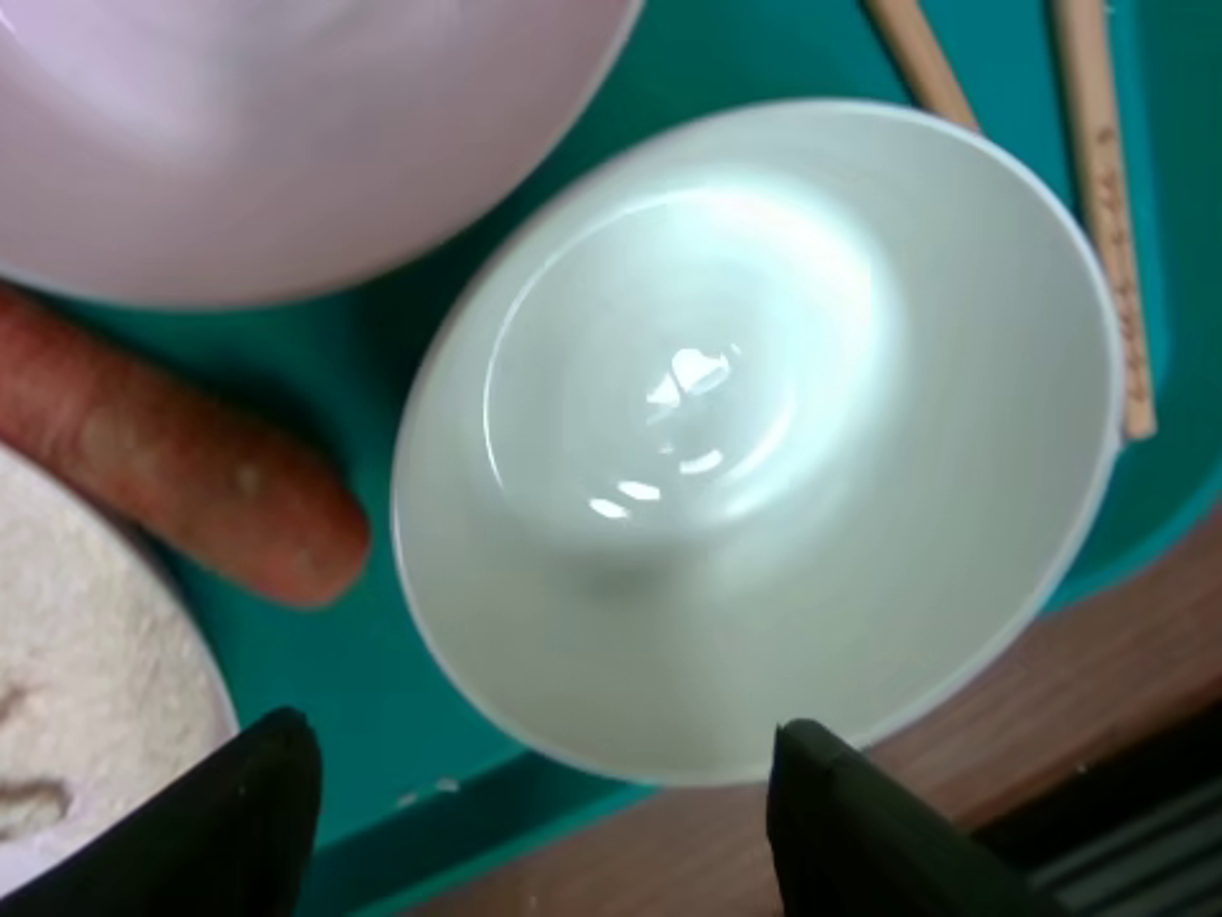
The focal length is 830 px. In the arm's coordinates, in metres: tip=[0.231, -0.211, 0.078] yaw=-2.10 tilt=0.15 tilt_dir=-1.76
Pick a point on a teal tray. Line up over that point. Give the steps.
Teal tray: pixel (316, 360)
Where the gripper would land: (494, 497)
Gap right in the image ~ -0.033 m
Gap up in the image ~ 0.022 m
Image right, in the arm's axes = (cos(yaw), sin(yaw)) = (cos(-2.10), sin(-2.10)) = (-0.505, -0.863)
Image up, in the arm's axes = (-sin(yaw), cos(yaw)) = (0.863, -0.505)
Move = gap right * image right + gap up * image up = -0.033 * (-0.505, -0.863) + 0.022 * (0.863, -0.505) = (0.036, 0.017) m
New position = tip + move = (0.231, -0.211) + (0.036, 0.017) = (0.267, -0.194) m
Distance to move = sqrt(0.036**2 + 0.017**2) = 0.040 m
Lined up before moving (within 0.02 m)? 0.040 >= 0.02, so no
